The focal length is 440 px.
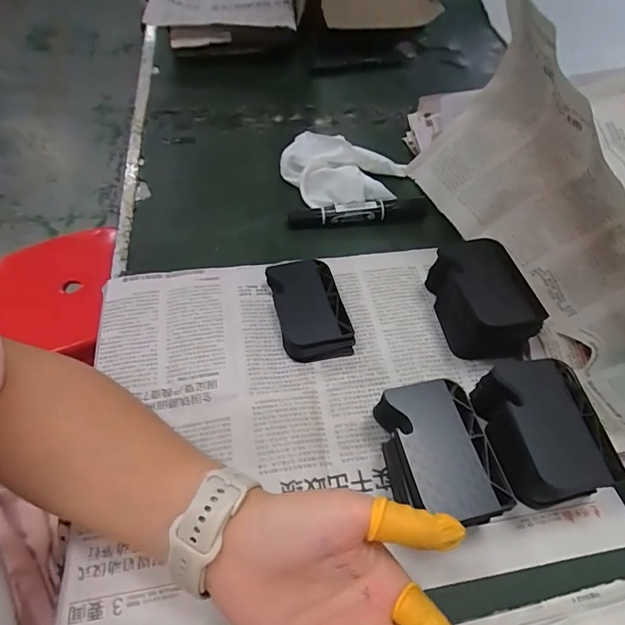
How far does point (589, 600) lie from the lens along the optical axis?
0.263 metres

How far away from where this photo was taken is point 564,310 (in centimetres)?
36.6

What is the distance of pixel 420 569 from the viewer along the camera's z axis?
26.7 centimetres

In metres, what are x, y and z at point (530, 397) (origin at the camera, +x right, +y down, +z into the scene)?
(0.143, 0.056, 0.285)

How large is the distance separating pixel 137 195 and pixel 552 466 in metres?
0.417

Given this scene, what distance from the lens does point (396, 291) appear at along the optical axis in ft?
1.283

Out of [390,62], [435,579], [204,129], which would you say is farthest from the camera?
[390,62]

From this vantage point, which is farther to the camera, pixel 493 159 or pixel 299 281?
pixel 493 159

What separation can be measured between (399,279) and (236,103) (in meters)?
0.297

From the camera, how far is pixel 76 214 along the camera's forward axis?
1344 mm

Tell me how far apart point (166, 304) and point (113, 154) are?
127.8 centimetres

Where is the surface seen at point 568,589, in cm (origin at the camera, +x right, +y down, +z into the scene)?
(15.6, 16.9, 26.6)

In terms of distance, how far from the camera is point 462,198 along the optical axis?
0.430 meters

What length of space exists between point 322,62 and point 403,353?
1.400 feet

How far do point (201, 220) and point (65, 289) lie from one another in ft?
1.492

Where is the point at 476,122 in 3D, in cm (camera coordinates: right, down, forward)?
(16.5, -19.0, 43.8)

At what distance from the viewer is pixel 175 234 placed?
1.387ft

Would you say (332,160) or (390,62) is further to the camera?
(390,62)

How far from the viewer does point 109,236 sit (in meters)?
0.831

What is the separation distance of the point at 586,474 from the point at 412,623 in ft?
0.443

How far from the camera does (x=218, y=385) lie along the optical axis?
0.329 metres

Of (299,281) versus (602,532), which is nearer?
(602,532)

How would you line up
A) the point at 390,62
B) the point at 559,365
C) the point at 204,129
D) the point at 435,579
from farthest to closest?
the point at 390,62 → the point at 204,129 → the point at 559,365 → the point at 435,579
